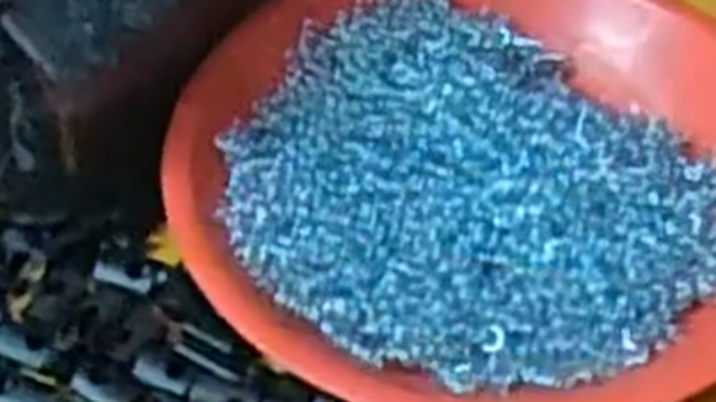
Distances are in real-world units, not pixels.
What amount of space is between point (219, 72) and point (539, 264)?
5.28 inches

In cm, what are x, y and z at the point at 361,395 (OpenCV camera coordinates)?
(0.1, 5.2, 37.6)

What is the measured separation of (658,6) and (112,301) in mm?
205

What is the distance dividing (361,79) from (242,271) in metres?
0.081

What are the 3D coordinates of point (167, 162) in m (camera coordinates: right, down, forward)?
(-0.059, -0.012, 0.438)

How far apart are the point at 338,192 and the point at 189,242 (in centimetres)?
4.7

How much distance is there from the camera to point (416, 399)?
1.227 feet

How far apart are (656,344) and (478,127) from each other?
0.084m

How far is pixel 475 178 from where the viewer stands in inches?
16.54

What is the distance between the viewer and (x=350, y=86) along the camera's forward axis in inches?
17.69

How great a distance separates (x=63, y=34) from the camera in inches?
16.56

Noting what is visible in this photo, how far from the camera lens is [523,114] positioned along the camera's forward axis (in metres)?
0.432

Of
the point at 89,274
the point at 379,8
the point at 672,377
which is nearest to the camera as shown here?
the point at 672,377

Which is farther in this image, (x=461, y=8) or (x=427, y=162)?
(x=461, y=8)

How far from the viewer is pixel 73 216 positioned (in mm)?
433

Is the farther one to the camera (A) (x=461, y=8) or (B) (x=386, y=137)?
(A) (x=461, y=8)

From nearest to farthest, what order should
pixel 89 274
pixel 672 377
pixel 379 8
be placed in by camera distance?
1. pixel 672 377
2. pixel 89 274
3. pixel 379 8

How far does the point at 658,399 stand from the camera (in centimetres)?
38.4

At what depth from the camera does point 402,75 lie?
0.447 m

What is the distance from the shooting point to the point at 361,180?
0.425 m

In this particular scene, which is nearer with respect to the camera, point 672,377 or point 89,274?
point 672,377

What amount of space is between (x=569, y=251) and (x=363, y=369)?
0.070 meters

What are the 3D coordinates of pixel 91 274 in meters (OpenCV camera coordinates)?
(-0.081, 0.022, 0.428)
